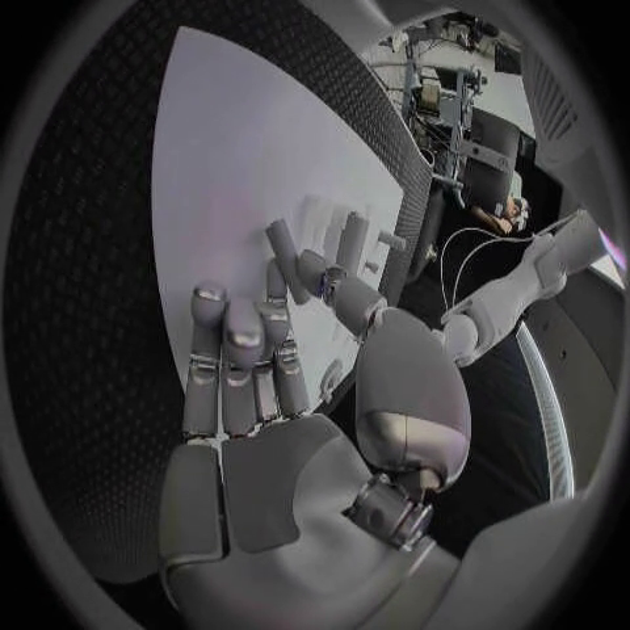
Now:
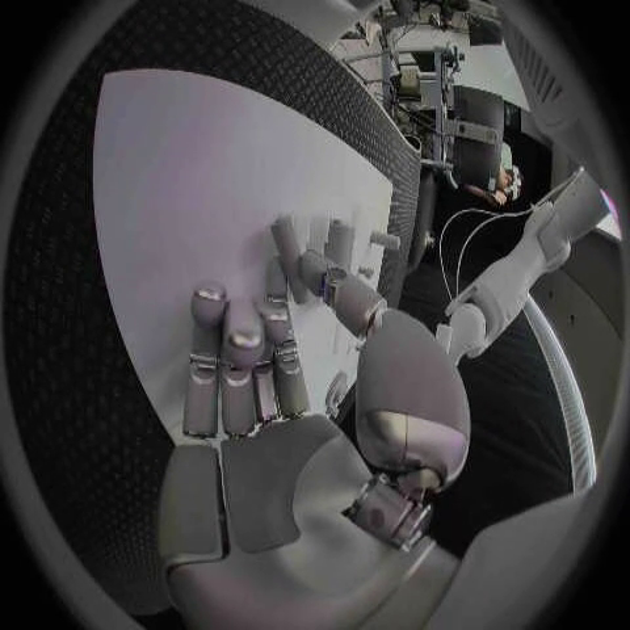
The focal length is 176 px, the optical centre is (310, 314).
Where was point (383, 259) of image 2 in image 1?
[388, 259]
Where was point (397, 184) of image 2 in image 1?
[407, 192]
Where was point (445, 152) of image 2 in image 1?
[457, 171]
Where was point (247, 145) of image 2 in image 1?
[289, 129]
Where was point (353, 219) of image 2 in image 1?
[367, 214]
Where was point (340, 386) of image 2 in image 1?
[334, 373]
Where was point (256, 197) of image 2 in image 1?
[291, 176]
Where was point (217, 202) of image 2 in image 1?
[259, 172]
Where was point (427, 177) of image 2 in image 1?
[436, 192]
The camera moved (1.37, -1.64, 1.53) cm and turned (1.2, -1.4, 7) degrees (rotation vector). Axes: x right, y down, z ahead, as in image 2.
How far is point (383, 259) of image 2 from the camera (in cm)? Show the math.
Same point in image 1: (388, 259)
Lens distortion: too large to triangulate
Depth by eye ≈ 34.1 cm
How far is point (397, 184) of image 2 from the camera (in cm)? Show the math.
Same point in image 1: (407, 192)
Lens distortion: too large to triangulate
Depth by eye ≈ 30.3 cm
